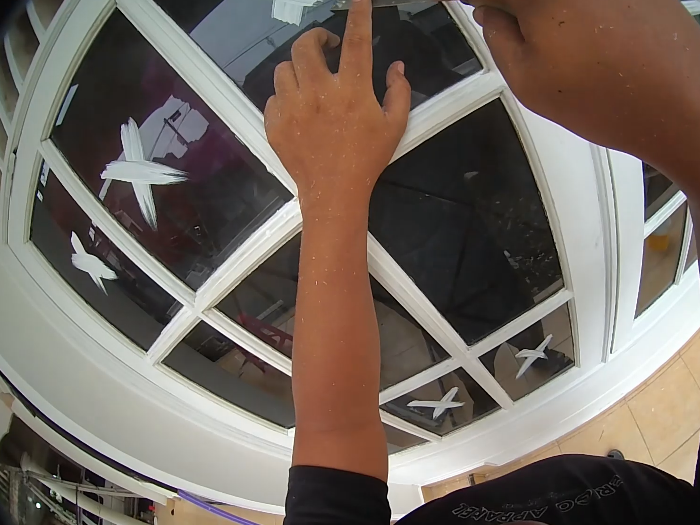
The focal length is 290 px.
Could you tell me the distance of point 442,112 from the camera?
21.9 cm

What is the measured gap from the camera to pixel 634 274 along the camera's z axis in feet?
1.121

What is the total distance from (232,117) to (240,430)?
593 mm

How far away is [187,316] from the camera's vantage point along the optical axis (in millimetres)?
332

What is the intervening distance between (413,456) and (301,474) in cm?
63.3

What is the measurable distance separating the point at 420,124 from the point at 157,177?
0.259 m

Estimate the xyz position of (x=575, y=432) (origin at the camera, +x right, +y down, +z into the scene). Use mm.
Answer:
(991, 771, 841)

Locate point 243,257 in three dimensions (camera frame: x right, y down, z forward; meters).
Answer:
(-0.112, -0.006, 0.293)

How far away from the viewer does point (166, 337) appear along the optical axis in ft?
1.167

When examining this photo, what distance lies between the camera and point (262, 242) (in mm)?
284

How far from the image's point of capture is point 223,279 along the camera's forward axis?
1.008ft

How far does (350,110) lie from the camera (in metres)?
0.180

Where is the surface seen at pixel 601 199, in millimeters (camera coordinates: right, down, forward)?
(310, -85, 256)

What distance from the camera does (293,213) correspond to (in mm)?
269

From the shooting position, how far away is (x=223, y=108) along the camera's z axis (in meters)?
0.204
